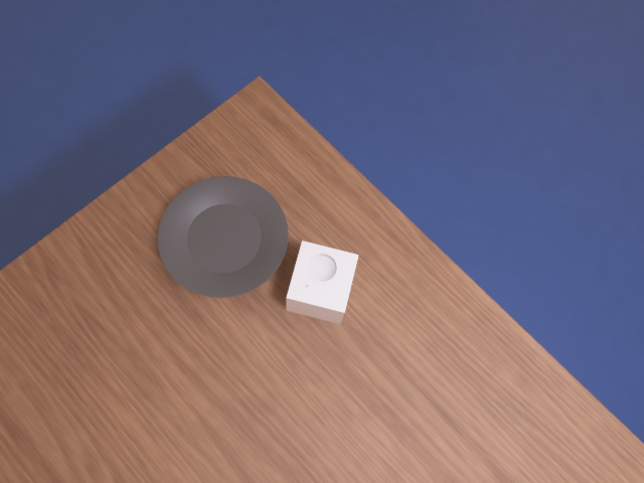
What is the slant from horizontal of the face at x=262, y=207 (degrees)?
17 deg
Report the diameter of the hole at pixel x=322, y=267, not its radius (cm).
4 cm
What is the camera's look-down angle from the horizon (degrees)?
70 deg
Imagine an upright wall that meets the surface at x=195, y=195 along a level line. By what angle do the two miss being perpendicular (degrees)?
16 deg
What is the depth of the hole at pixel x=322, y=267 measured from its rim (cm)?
1 cm
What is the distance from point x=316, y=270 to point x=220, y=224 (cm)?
19 cm
